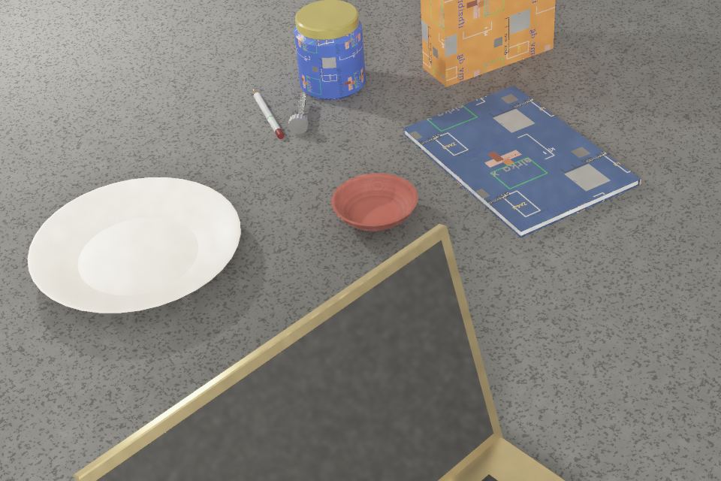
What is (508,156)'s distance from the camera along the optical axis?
133.2 centimetres

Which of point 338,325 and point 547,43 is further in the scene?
point 547,43

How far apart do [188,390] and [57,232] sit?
282 millimetres

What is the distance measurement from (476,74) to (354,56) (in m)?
0.162

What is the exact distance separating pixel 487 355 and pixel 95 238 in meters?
0.456

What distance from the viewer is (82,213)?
50.83 inches

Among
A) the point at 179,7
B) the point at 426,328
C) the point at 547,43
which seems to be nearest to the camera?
the point at 426,328

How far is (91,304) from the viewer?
1.173 meters

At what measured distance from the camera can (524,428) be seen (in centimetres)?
103.1

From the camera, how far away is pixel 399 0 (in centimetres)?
165.6

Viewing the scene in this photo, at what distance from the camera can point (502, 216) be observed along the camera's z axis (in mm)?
1255

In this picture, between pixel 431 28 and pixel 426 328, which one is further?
pixel 431 28

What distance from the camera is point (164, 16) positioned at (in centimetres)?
166.6

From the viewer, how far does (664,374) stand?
1.070 m

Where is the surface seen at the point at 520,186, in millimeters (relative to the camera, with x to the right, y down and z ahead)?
(176, -60, 1288)

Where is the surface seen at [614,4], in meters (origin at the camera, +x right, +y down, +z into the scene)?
(0.348, -0.323, 1.605)

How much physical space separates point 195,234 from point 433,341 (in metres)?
0.419
